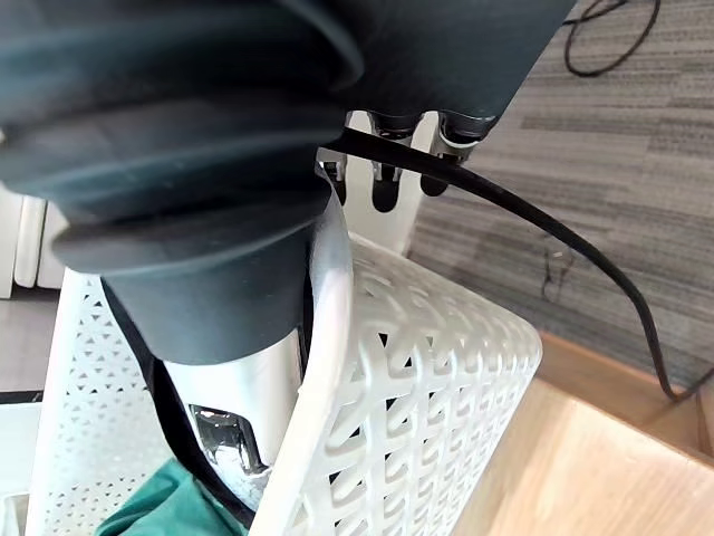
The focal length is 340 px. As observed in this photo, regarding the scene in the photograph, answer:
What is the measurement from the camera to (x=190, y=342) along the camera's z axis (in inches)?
2.39

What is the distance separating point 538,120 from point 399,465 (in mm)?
719

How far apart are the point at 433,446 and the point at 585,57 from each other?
0.750 metres

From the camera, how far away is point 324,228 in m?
0.070

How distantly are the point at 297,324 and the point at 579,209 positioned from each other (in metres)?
0.639

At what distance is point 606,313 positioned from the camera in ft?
1.683

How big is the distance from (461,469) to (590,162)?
60.7 centimetres

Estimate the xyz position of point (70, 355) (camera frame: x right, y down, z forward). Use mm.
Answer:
(-172, 47, 207)

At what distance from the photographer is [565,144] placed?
588 mm

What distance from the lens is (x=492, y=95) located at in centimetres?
7.3

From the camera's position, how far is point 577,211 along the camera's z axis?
0.560 metres

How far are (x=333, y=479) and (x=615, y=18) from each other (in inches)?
32.29

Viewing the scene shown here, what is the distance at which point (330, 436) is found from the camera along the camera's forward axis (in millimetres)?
76

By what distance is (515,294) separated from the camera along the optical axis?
2.024ft

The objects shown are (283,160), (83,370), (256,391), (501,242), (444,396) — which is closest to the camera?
(283,160)

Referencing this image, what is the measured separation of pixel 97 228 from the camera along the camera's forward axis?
0.153 feet

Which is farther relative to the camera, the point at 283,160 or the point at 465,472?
the point at 465,472

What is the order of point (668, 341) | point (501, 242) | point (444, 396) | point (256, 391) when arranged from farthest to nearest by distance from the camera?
point (501, 242) > point (668, 341) > point (444, 396) > point (256, 391)

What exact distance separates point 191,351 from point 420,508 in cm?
11.3

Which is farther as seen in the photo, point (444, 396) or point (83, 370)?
point (83, 370)

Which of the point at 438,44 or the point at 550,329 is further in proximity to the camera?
the point at 550,329

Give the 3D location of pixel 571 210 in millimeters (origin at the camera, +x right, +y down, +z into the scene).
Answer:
(375, -115, 566)

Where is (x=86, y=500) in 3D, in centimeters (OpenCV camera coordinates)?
(-19.1, 16.1, 24.0)
